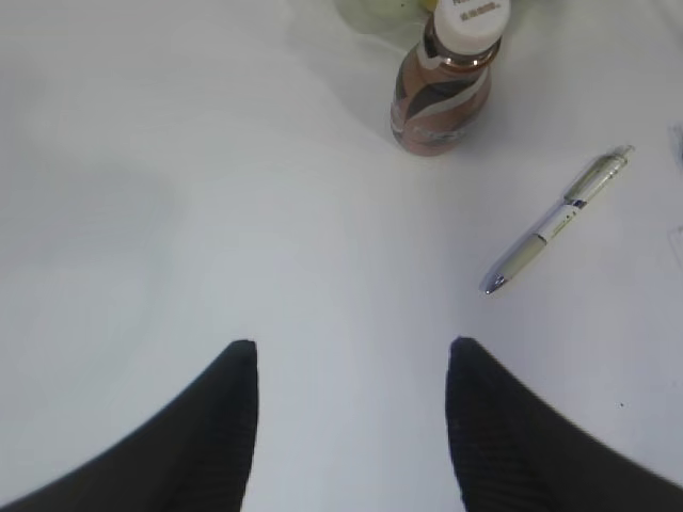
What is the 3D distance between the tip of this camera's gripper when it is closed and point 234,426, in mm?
32

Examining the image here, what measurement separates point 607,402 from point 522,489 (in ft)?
1.14

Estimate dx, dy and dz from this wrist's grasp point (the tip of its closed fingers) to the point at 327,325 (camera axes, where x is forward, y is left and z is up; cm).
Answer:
(26.0, 1.3, -3.2)

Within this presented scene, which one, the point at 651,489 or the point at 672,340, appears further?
the point at 672,340

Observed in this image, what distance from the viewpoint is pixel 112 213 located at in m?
0.39

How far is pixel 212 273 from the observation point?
386 millimetres

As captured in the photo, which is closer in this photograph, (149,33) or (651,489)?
(651,489)

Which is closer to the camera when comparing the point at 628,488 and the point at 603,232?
the point at 628,488

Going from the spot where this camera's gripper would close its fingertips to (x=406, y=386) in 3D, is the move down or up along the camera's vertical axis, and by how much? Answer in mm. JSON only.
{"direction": "down", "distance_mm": 74}

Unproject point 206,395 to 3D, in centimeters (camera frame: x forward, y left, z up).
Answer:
(9.2, 2.4, -2.7)

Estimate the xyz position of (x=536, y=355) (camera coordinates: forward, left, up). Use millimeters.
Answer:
(375, -138, -83)

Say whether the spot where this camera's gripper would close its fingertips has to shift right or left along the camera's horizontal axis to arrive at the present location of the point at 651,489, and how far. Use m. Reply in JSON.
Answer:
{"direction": "right", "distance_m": 0.036}

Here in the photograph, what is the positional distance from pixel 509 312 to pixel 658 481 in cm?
32.1

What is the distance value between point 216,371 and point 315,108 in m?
0.32

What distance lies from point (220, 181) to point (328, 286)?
0.11 m

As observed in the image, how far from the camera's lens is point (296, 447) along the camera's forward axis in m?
0.37

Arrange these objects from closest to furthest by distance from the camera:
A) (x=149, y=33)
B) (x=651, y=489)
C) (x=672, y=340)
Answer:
(x=651, y=489) < (x=672, y=340) < (x=149, y=33)

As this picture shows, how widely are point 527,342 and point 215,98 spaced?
0.29 meters

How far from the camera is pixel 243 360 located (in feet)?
0.34

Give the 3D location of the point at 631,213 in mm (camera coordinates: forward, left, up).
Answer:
(382, -209, 18)

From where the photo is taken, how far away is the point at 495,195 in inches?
15.22

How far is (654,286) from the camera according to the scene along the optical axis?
37.7 centimetres

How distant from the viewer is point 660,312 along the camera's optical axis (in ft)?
1.23

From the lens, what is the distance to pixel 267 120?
0.40 meters

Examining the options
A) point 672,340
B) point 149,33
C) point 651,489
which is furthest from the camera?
point 149,33

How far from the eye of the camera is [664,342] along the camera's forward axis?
14.71 inches

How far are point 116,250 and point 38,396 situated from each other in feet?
0.39
